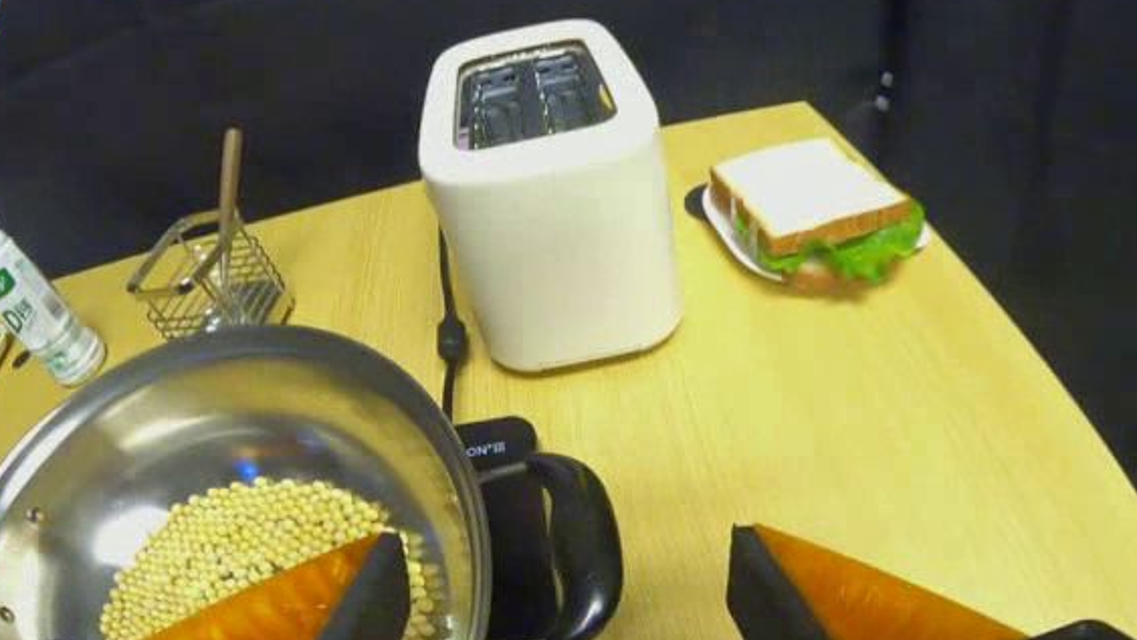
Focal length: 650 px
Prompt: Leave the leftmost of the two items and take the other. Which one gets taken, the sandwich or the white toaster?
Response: The sandwich

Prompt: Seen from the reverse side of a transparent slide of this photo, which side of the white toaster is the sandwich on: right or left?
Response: Left

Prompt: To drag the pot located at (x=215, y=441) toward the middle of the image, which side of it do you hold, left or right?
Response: Right

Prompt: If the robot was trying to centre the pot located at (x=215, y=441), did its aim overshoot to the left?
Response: No

